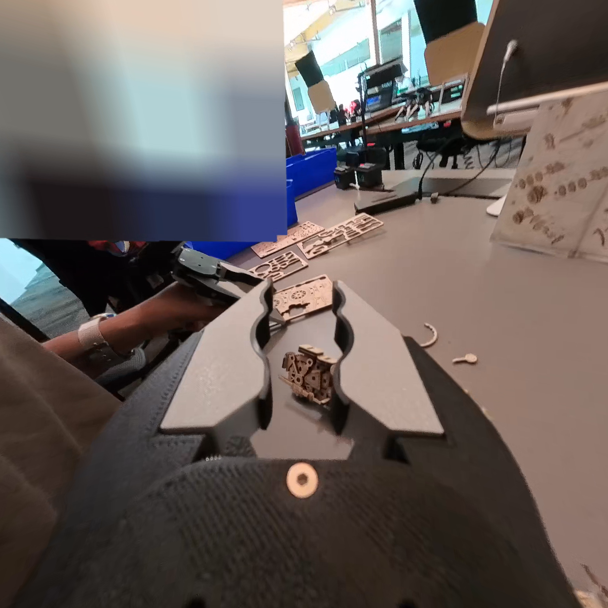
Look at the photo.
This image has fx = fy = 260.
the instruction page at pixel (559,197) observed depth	31 centimeters
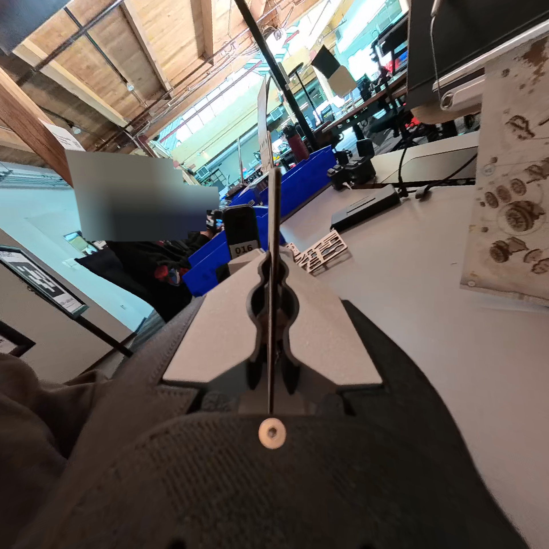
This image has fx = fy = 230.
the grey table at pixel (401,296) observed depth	26 centimeters
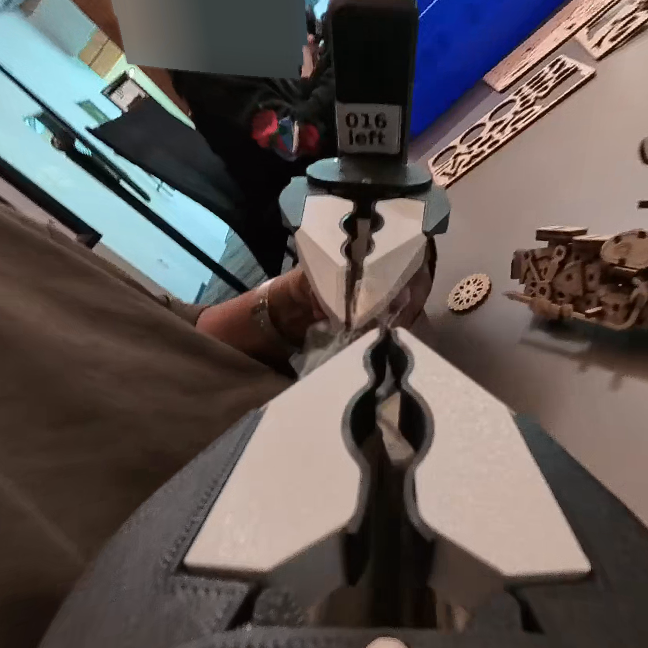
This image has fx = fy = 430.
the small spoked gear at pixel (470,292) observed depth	30 centimeters
